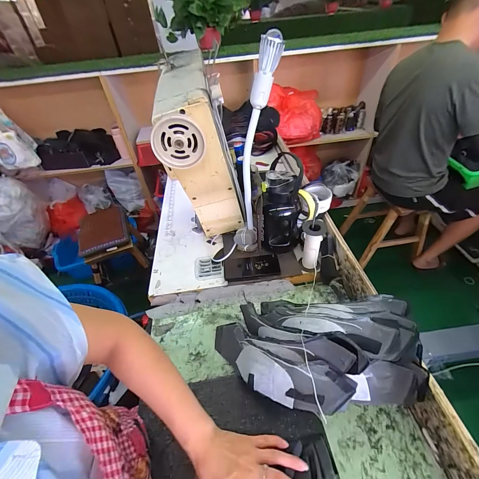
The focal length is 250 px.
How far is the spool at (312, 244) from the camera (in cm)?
66.5
